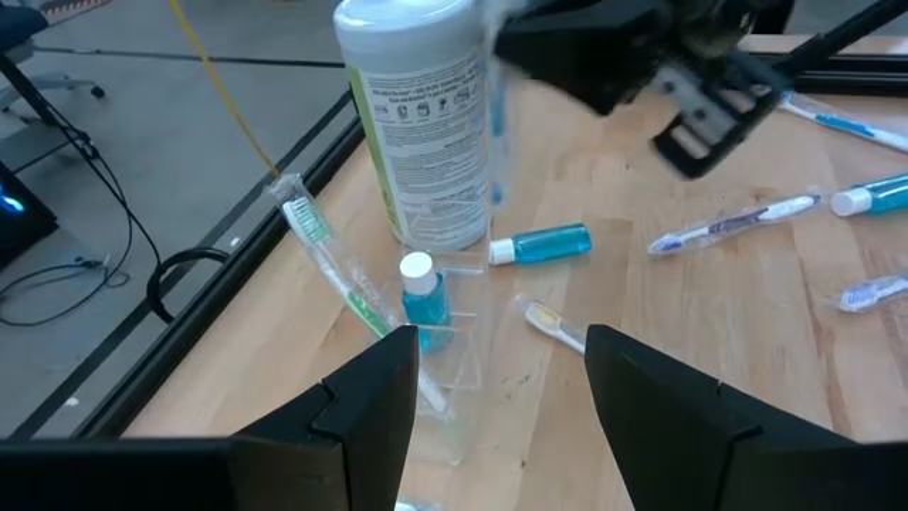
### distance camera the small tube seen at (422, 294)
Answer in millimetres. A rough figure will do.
305

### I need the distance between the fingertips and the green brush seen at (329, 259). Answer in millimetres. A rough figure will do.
180

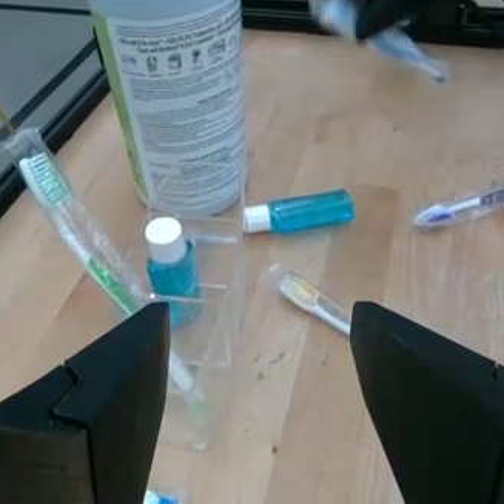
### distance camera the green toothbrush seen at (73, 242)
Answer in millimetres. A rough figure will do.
269

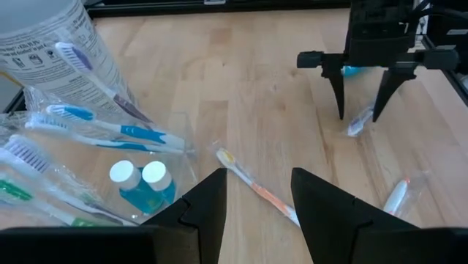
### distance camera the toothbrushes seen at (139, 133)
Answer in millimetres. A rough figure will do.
240

